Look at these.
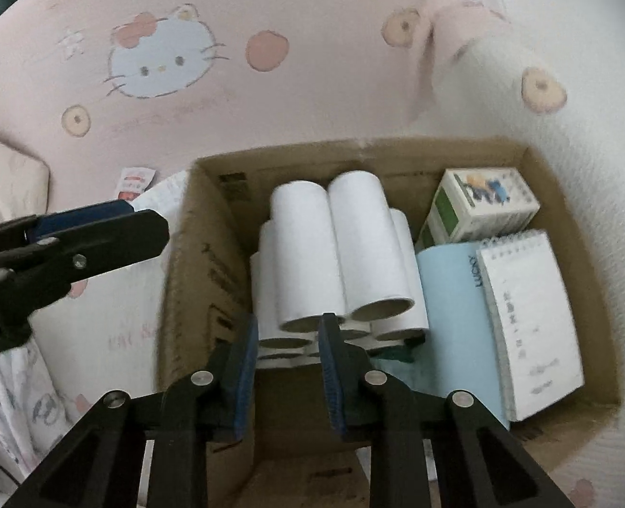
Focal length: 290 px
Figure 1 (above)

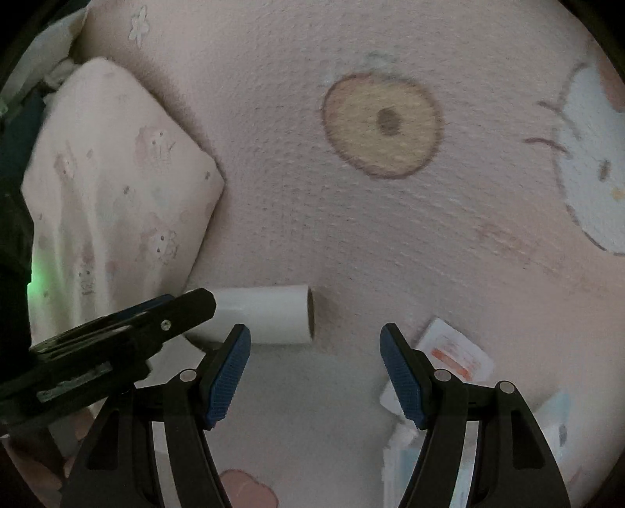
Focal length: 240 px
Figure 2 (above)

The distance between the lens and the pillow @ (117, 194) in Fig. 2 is sixteen centimetres.
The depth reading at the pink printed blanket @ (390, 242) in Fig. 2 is eighteen centimetres.
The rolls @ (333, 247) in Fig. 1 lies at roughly twenty centimetres from the camera.
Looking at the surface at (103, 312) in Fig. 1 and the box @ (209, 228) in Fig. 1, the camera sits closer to the box @ (209, 228) in Fig. 1.
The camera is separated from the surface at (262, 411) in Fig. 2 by fourteen centimetres.
